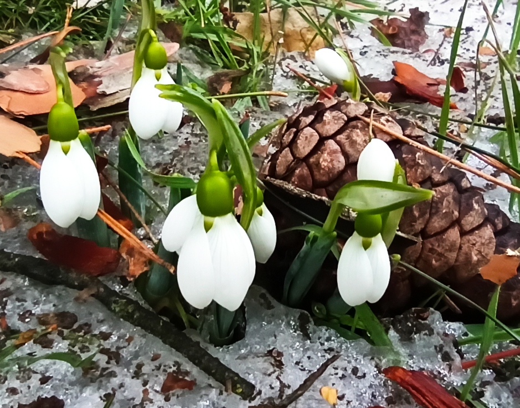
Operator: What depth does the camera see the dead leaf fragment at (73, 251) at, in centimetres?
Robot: ~23.9 centimetres
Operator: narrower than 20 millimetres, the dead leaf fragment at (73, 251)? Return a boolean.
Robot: true
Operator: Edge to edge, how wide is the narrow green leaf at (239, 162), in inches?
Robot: ~0.2 inches
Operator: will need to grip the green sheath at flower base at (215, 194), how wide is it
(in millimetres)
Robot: ~9 millimetres
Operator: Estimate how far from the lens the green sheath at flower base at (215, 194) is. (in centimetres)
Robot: ~18.3 centimetres
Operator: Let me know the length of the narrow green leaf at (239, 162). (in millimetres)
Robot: ~32 millimetres
